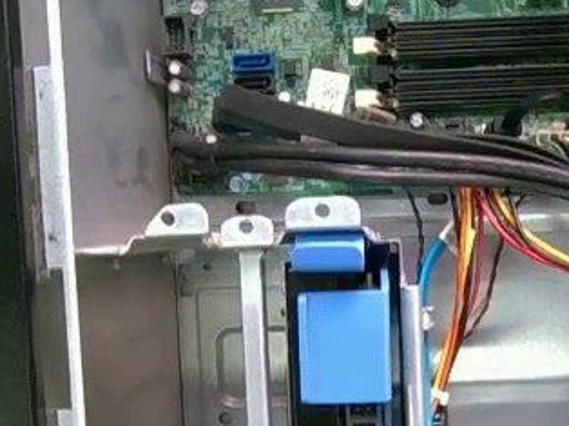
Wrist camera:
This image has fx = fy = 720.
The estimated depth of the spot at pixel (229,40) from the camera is 31.3 centimeters.
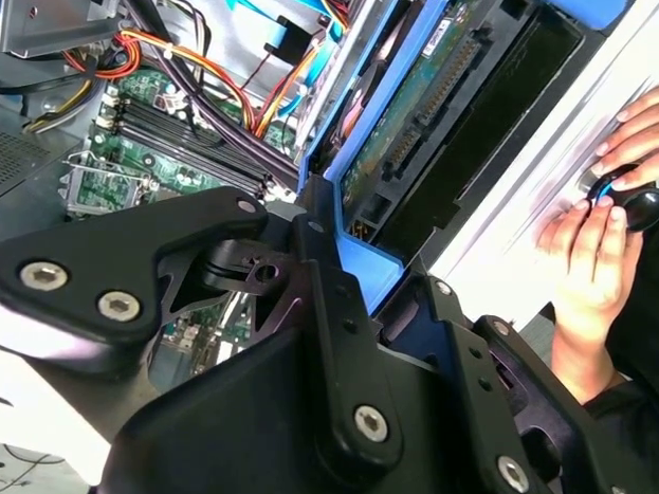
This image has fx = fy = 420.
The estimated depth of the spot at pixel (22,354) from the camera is 6.1 centimeters.
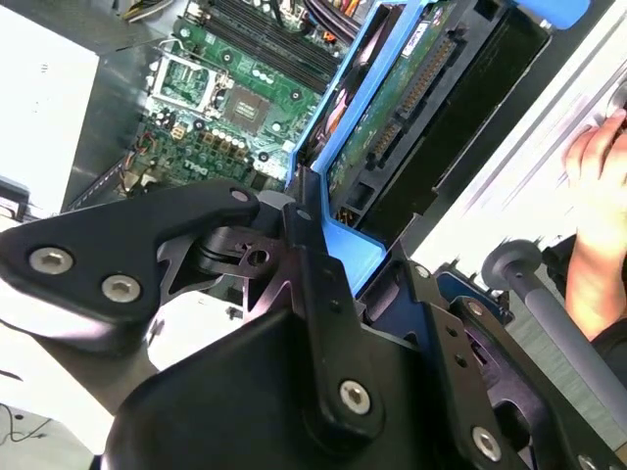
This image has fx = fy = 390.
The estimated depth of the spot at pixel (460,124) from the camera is 12.3 centimeters.
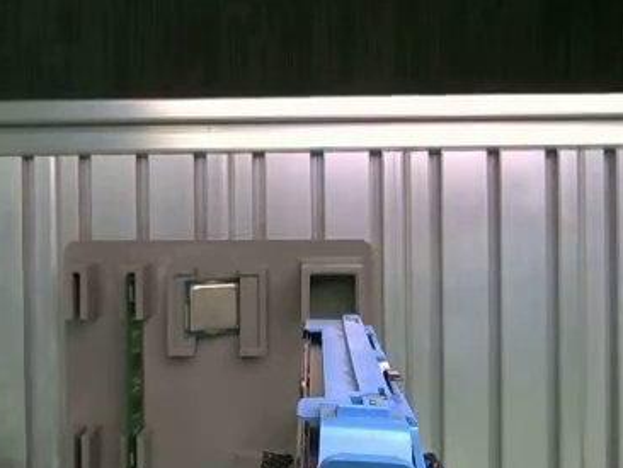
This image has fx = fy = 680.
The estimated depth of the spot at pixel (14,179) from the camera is 45.5 centimeters.
